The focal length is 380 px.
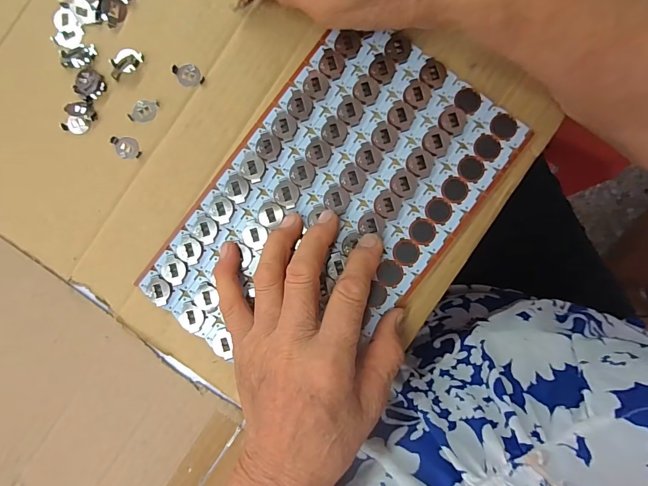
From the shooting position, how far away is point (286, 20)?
0.266m

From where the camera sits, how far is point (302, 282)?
218 mm

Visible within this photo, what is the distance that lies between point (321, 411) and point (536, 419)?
0.435 ft

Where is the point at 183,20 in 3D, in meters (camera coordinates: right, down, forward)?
(-0.102, -0.162, 0.265)

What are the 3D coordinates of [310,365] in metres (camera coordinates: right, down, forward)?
(-0.008, 0.067, 0.204)

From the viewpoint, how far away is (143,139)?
0.855 ft

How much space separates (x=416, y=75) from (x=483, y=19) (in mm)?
59

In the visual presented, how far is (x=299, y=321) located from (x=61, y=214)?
19.2cm

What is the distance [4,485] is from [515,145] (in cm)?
43.0

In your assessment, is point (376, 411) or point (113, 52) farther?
point (113, 52)

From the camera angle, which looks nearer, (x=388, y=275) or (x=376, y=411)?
(x=376, y=411)

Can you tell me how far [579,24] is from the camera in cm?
20.4

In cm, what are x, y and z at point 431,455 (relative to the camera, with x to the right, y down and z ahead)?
(6.7, 13.4, 24.4)

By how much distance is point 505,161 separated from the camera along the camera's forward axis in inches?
10.61

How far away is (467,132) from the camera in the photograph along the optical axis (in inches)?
10.59

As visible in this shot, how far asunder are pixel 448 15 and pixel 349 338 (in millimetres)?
188

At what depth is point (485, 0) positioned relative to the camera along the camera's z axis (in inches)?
8.13

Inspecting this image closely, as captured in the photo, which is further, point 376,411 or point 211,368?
point 211,368

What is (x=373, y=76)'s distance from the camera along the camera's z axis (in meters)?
0.263

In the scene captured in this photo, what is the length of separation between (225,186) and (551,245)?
40.0cm

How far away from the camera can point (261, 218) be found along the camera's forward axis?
259mm
